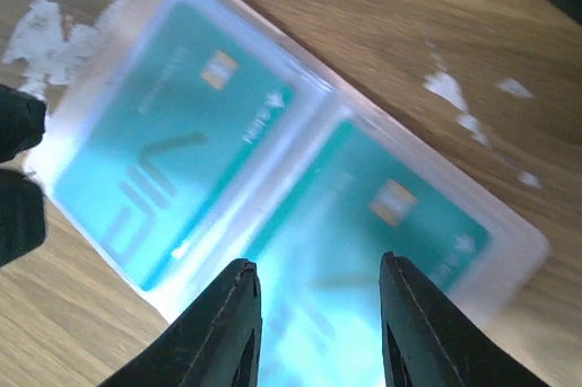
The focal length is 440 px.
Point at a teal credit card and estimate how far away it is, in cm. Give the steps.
Position in the image: (197, 102)
Endpoints: (91, 239), (249, 24)
Apparent span = sqrt((249 - 91)^2 + (239 - 24)^2) = 267 px
Actual span: about 9.6 cm
Depth = focal length * actual span / apparent span = 440 * 9.6 / 267 = 15.8 cm
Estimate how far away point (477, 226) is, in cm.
12.6
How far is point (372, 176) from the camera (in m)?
0.13
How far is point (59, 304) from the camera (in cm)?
17.1
